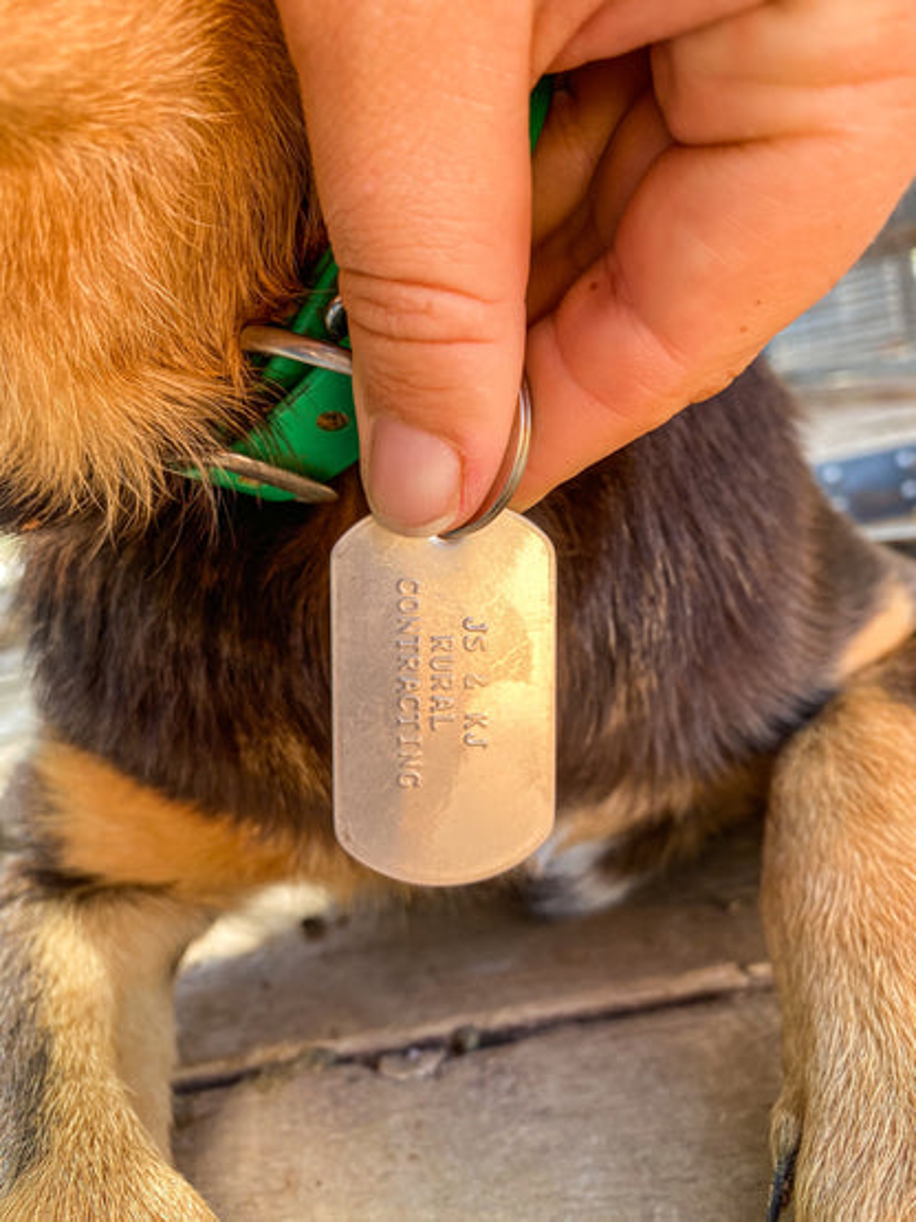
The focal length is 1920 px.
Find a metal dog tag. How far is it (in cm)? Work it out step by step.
Position in the image: (441, 699)
Edge pixels: (441, 884), (445, 540)
Span in pixels = √((445 - 441)² + (884 - 540)²) = 344 px
Real span ≈ 4.7 cm
Distance = focal length · real span / span in pixels = 1920 · 4.7 / 344 = 26.2 cm
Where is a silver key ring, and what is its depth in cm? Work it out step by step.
Position in the image: (505, 470)
Edge pixels: (461, 538), (527, 379)
Span in pixels = √((527 - 461)² + (538 - 379)²) = 172 px
Real span ≈ 2.1 cm
Distance = focal length · real span / span in pixels = 1920 · 2.1 / 172 = 23.4 cm
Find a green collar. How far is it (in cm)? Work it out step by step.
Position in the image: (309, 399)
Edge pixels: (247, 492), (547, 78)
Span in pixels = √((547 - 247)² + (492 - 78)²) = 511 px
Real span ≈ 7.1 cm
Distance = focal length · real span / span in pixels = 1920 · 7.1 / 511 = 26.7 cm
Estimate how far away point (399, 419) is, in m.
0.222
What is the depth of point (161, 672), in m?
0.308
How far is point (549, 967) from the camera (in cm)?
35.0
